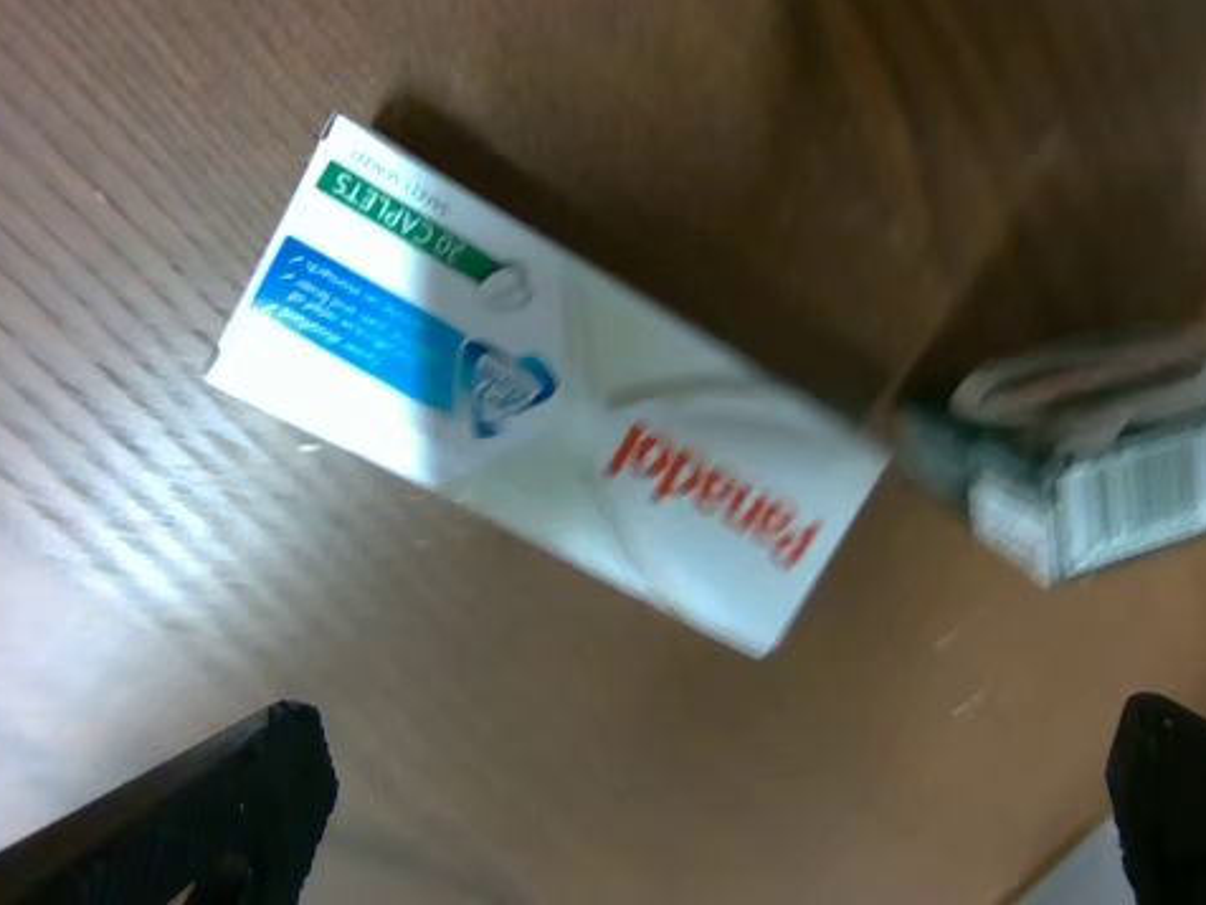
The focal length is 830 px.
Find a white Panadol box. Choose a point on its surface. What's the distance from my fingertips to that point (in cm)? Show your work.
Where the fingertips would meet: pixel (692, 742), depth ≈ 9.5 cm
White Panadol box: pixel (431, 338), depth ≈ 14.5 cm
Ahead = object depth − fingertip depth = 14.5 − 9.5 = 5.0 cm
Right of the fingertips ≈ -4.6 cm
Down from the fingertips ≈ -5.3 cm
Distance = √(ahead² + right² + down²) = √(5.0² + (-4.6)² + (-5.3)²) = 8.6 cm
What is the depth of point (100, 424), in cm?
15.9
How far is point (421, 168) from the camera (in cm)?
14.0
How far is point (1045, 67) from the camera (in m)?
0.185
